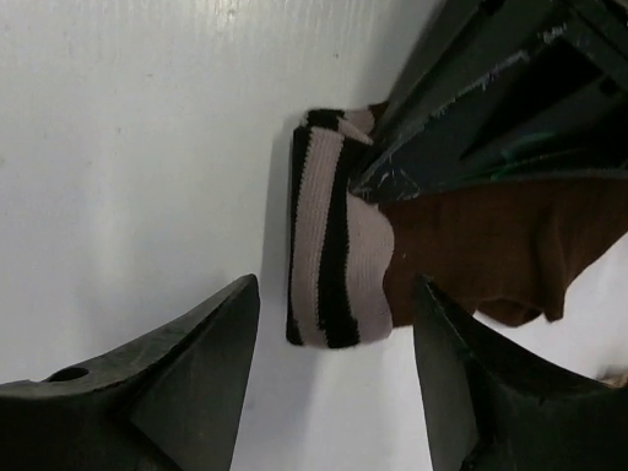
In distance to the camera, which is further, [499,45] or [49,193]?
[49,193]

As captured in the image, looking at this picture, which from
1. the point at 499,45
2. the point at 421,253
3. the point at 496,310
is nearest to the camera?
the point at 499,45

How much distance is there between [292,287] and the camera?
16.3 centimetres

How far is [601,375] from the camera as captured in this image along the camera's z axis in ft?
0.88

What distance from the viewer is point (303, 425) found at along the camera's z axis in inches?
7.84

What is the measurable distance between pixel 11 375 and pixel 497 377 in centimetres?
14.6

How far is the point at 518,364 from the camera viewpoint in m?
0.08

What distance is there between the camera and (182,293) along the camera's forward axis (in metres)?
0.17

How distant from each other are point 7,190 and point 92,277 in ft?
0.11

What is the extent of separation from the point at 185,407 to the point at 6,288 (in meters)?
0.09

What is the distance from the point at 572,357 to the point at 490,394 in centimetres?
22.8

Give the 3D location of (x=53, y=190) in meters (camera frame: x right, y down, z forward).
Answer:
(-0.074, -0.013, 0.142)

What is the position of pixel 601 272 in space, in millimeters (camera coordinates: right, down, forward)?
(152, 20, 243)

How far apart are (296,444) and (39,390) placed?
152mm

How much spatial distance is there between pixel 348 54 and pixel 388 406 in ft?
0.49

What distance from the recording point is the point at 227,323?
116 millimetres

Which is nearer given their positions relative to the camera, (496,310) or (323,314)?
(323,314)

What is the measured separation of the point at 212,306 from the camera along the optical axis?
0.391 ft

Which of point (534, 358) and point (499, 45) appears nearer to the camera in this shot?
point (534, 358)

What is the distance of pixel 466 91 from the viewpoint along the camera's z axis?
12.4cm

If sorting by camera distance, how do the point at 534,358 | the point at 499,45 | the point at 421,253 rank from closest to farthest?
the point at 534,358, the point at 499,45, the point at 421,253

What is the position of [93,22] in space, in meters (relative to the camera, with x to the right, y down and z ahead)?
(-0.060, -0.058, 0.134)

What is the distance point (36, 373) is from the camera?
15.5 cm
